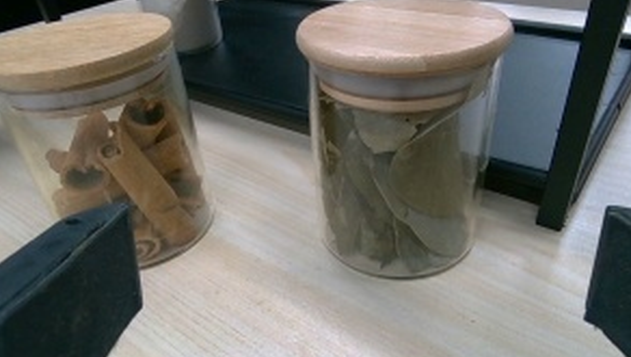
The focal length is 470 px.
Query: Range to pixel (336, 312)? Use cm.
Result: 15.4 centimeters
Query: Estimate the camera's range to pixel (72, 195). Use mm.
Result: 148 millimeters
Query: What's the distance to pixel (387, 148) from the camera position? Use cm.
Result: 13.4 centimeters
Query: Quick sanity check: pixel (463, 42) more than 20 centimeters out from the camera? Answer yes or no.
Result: no
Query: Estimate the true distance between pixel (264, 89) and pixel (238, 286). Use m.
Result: 0.152 meters
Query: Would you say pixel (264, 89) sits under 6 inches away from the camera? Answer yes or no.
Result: no
